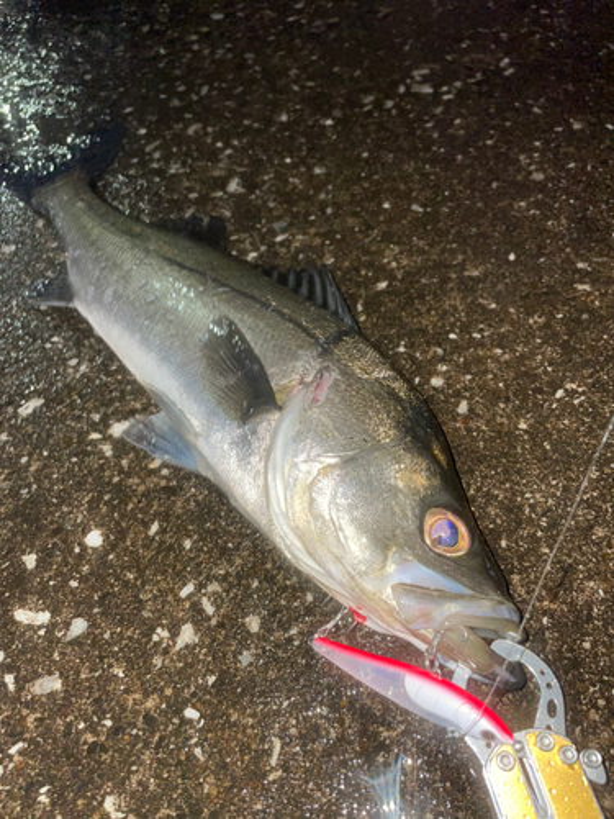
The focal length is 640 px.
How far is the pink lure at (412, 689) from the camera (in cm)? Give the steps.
Edges: (313, 638), (513, 738)
Actual span ~ 12.0 cm
Span in pixels = sqrt((513 - 313)**2 + (738 - 638)**2) = 224 px
Distance = focal length * actual span / span in pixels = 640 * 12.0 / 224 = 34.3 cm
